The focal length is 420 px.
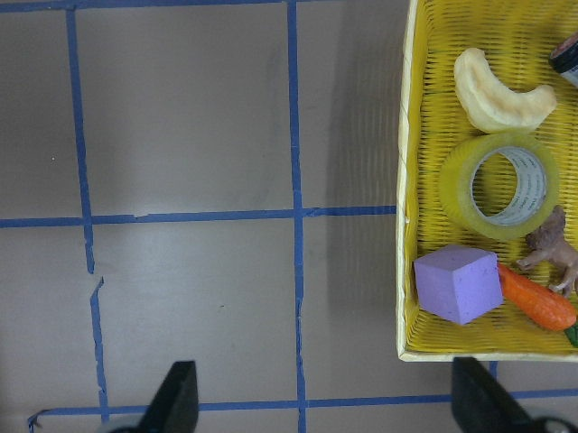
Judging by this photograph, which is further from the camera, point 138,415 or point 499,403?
point 138,415

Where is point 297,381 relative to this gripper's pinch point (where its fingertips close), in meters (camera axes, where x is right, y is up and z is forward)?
(-0.003, -0.141, 0.350)

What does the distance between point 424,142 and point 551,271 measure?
0.218m

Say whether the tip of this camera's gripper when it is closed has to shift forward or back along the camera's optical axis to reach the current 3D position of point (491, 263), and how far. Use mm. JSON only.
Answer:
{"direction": "forward", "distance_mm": 264}

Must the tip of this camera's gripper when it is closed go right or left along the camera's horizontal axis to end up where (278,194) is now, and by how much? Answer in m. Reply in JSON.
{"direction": "left", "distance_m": 0.025}

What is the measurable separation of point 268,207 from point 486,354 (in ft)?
0.918

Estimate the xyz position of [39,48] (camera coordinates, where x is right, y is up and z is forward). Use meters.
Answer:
(-0.277, 0.188, 0.461)

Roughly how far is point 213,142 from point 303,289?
0.201m

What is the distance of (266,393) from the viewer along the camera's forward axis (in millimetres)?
512

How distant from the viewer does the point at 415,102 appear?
437 mm

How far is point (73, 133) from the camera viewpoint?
47.2 cm

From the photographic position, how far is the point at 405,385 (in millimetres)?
514

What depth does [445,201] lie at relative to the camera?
17.94 inches

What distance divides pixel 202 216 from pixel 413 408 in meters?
0.348

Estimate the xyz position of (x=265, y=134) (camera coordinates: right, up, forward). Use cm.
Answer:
(-2.8, 9.4, 47.4)

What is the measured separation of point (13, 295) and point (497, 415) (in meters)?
0.545

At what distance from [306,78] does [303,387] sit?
0.366 m

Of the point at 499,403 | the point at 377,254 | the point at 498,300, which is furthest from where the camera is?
the point at 377,254

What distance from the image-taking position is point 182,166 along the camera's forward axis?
0.478 m

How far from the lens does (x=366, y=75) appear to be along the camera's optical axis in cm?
46.8

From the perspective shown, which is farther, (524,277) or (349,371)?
(349,371)

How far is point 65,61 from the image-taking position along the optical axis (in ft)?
1.518

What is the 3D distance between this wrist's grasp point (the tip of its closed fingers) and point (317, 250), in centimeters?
33.2

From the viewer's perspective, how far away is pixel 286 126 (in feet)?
1.554

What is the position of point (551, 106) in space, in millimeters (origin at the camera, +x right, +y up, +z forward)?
(278, 119, 445)

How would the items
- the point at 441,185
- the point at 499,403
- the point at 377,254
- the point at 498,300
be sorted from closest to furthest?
the point at 499,403
the point at 498,300
the point at 441,185
the point at 377,254

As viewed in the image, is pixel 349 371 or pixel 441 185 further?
pixel 349 371
